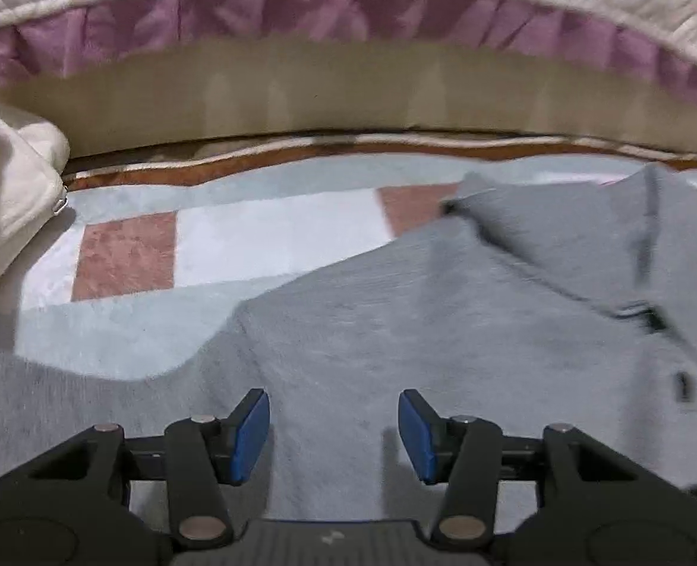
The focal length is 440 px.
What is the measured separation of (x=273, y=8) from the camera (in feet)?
0.832

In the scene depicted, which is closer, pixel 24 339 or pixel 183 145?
pixel 24 339

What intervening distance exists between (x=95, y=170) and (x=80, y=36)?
106 mm

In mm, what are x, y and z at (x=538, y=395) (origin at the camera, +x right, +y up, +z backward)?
(93, -54, -200)

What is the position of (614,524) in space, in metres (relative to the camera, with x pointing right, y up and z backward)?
(0.043, -0.038, -0.054)

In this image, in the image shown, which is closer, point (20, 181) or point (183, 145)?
point (20, 181)

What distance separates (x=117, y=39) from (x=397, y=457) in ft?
0.988

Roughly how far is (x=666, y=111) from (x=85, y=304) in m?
0.565

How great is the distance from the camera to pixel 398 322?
220 mm

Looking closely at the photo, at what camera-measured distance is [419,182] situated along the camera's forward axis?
1.009 feet

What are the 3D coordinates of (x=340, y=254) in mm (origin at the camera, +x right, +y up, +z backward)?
(-4, 17, -259)

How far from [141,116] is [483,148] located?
0.274m

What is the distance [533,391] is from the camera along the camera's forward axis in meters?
0.201

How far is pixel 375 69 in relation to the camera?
31.4 cm

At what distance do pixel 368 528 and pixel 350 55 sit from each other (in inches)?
12.36

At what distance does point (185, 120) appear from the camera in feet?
1.023

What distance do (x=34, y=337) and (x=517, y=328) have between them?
0.267m

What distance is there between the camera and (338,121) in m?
0.343

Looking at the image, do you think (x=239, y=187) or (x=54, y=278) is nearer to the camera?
(x=54, y=278)

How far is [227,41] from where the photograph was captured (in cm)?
26.9

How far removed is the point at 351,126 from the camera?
34.9 cm
